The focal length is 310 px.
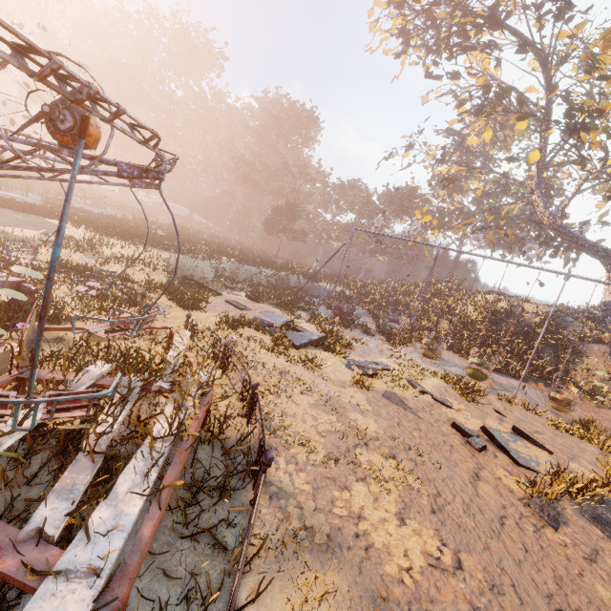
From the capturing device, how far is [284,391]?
712 centimetres

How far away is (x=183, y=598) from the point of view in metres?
2.70

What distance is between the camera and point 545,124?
23.3 meters

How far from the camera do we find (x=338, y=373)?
34.4ft

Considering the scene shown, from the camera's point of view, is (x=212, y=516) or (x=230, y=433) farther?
(x=230, y=433)

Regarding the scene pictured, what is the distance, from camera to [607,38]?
648 inches

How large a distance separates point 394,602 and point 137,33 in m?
74.1

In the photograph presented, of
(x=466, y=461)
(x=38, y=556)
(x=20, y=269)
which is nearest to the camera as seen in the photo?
(x=38, y=556)

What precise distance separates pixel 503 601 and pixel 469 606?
0.62 m

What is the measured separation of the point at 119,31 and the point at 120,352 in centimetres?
6511

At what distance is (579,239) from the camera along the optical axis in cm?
2247

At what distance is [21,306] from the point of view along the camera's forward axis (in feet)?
24.0

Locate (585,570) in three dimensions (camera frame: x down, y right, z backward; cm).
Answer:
(441, 467, -509)

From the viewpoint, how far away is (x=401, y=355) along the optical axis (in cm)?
1528

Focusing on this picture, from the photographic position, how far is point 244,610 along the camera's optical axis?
2918mm

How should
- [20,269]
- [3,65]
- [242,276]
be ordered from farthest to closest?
1. [242,276]
2. [20,269]
3. [3,65]

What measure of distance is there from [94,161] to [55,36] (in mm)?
58857

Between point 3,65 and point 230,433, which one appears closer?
point 3,65

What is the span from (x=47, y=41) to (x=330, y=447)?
59500mm

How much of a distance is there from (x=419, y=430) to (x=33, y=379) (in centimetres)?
834

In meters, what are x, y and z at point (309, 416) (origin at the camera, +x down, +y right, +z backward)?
(2.39, 0.09, -6.57)

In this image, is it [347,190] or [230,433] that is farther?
[347,190]

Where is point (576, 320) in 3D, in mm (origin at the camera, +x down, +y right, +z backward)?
(1077, 19698, -22234)
